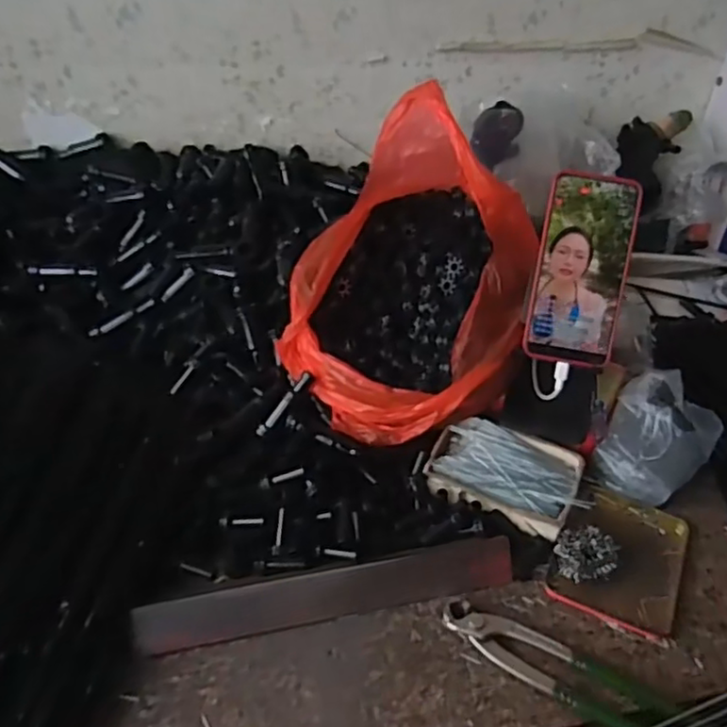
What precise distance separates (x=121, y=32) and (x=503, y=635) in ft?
2.321

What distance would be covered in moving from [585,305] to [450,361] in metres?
0.128

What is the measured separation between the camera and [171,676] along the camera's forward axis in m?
0.485

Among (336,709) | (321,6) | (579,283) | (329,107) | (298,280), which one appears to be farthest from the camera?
(329,107)

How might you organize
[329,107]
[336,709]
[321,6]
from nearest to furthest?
[336,709] → [321,6] → [329,107]

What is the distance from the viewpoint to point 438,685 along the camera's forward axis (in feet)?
1.520

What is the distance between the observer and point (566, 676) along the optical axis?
18.09 inches

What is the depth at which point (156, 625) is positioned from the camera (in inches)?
19.55

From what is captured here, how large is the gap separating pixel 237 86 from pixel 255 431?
1.425 ft

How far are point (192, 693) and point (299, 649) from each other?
0.247 feet

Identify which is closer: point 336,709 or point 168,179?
point 336,709

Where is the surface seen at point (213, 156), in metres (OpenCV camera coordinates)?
(-0.166, -0.238, 0.786)

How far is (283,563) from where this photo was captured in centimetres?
51.5

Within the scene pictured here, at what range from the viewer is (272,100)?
0.795 meters

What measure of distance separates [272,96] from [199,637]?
592 millimetres

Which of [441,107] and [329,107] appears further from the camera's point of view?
[329,107]

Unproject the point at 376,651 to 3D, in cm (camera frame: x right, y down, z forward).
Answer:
(1.3, 21.2, 48.5)

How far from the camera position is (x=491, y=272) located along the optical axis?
58.5 centimetres

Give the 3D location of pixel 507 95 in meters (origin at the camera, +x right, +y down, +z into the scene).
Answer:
(0.186, -0.337, 0.807)

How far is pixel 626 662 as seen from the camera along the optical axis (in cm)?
46.8

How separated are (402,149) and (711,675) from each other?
510 millimetres

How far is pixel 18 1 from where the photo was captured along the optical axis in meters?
0.716

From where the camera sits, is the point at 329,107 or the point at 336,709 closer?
the point at 336,709
